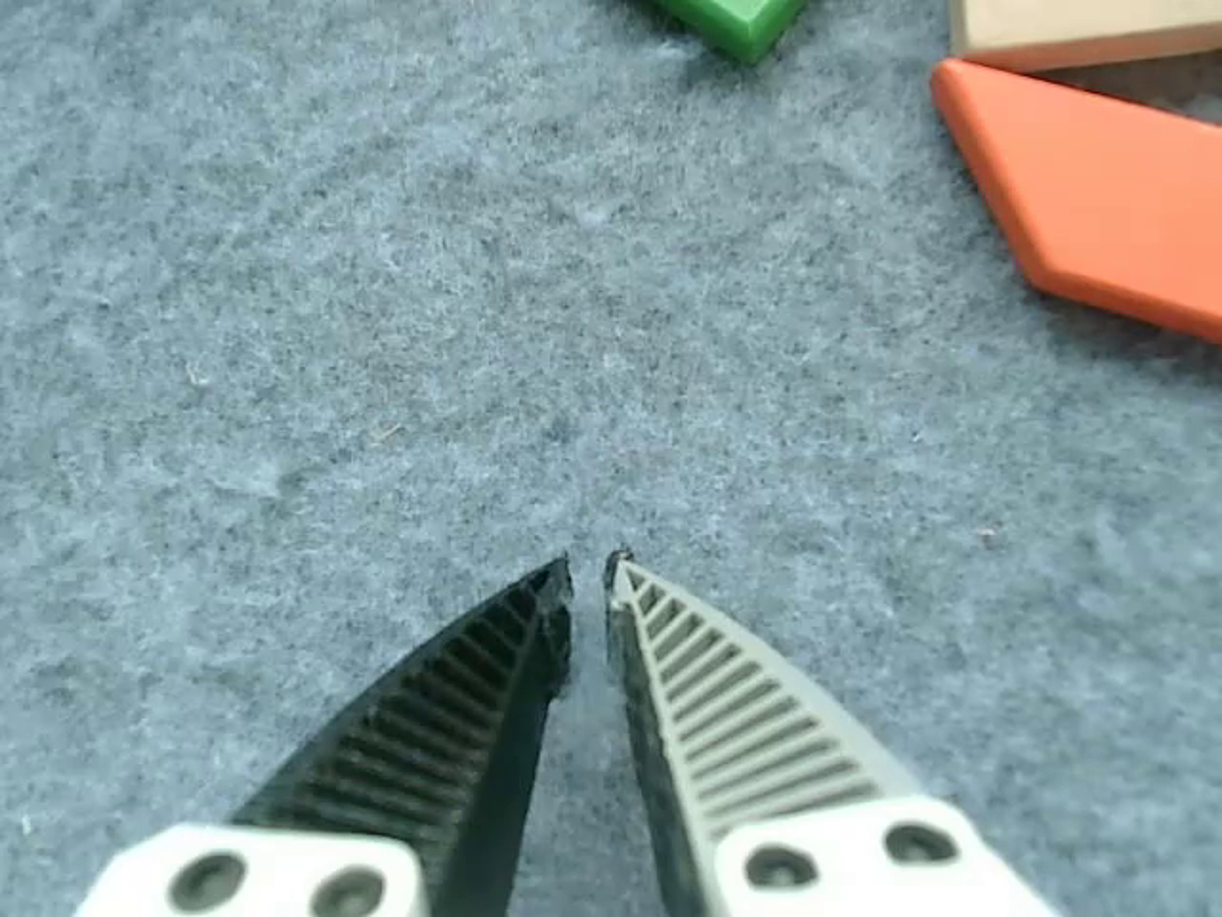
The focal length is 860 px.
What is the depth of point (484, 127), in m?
0.139
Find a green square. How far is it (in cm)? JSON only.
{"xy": [745, 37], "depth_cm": 12.3}
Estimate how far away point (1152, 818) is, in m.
0.117
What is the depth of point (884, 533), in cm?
12.4
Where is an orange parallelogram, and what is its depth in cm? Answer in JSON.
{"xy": [1100, 186], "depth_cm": 11.3}
